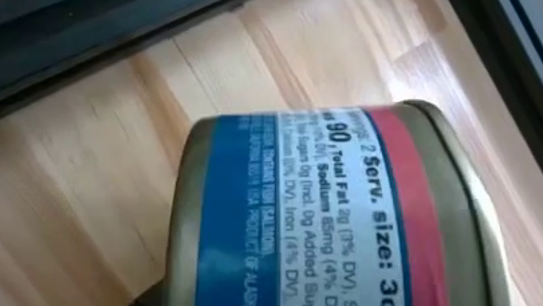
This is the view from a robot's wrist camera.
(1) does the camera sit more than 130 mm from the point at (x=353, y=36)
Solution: Yes.
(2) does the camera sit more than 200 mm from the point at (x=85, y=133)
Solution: No.
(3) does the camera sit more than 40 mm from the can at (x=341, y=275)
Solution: Yes.
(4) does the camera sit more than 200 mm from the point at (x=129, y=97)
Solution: No.
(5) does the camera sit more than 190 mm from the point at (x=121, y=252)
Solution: No.
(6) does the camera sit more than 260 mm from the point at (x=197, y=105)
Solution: No.
